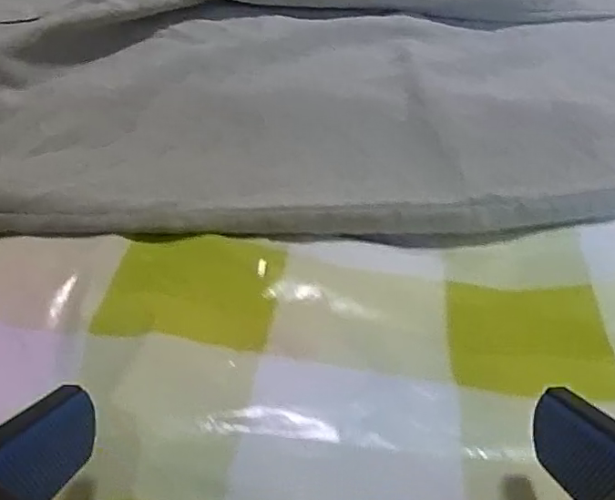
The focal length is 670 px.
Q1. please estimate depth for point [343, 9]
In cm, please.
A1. 32.3 centimeters.

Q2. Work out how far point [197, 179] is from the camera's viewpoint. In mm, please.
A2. 225 millimeters.

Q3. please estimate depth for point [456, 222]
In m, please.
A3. 0.219 meters.

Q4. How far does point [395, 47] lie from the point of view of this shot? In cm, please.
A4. 28.7 centimeters.

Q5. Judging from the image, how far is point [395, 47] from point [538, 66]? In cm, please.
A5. 7.2 centimeters.

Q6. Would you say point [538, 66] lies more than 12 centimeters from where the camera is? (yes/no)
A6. Yes.

